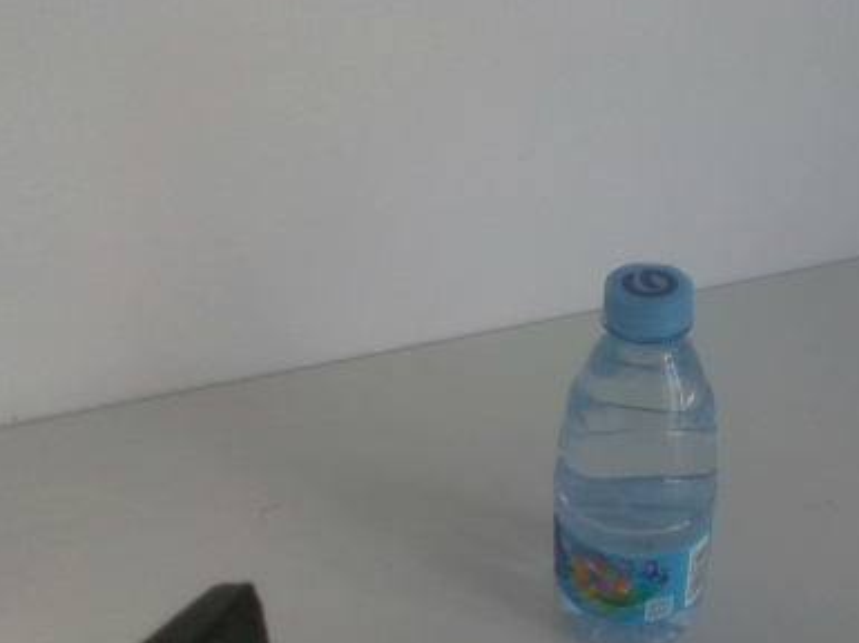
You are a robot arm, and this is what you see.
Operator: If the robot must push one through a tight opening, which is the safer choice, the blue cap at [645, 286] or the bottle at [634, 476]?
Robot: the blue cap
Operator: Is this statement true or false: the bottle at [634, 476] is larger than the blue cap at [645, 286] in real life?
Robot: true
Operator: If you faced the camera, which of your ears, right or left, would be farther from the blue cap at [645, 286]?
Robot: right
Operator: Printing this photo line by line beginning at the top, would the bottle at [634, 476] start printing earlier than the blue cap at [645, 286]?
Robot: no
